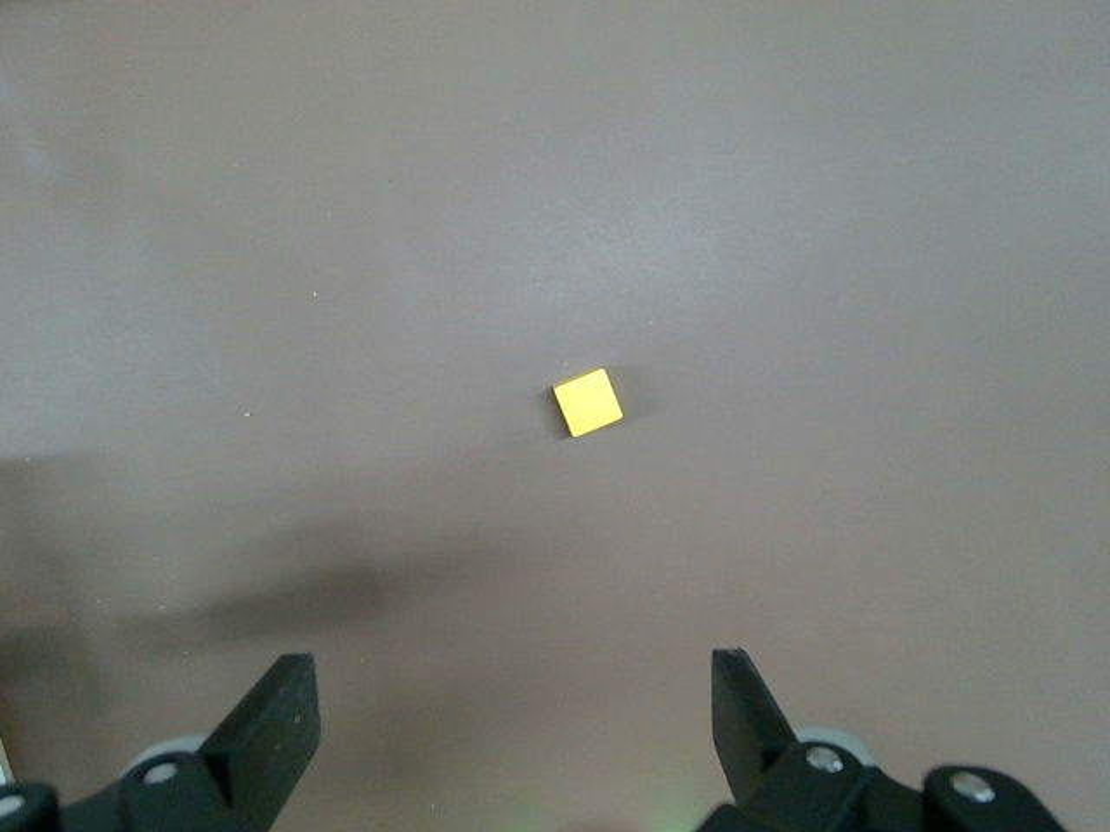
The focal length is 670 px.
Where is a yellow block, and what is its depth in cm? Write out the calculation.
Pixel: (587, 399)
Endpoints: (578, 377), (598, 427)
Span in the image = √((598 - 578)² + (427 - 377)²) = 54 px
True span ≈ 5.3 cm
Distance from the camera = focal length · true span / span in the image = 670 · 5.3 / 54 = 65.8 cm
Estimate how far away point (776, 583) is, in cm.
69.6
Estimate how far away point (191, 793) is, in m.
0.100
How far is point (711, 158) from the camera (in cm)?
64.7
